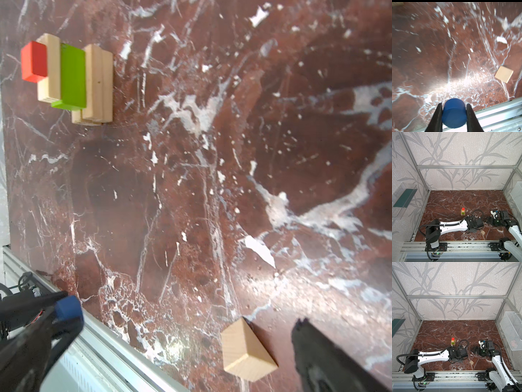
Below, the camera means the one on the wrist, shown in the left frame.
Before grasping the green brick seen at 73,78, should you move the gripper right? Reply YES or NO.
Answer: NO
left or right for the red cube seen at 34,61
Answer: left
How far must the end effector move forward until its tips are level with the green brick seen at 73,78?
Answer: about 24.0 cm
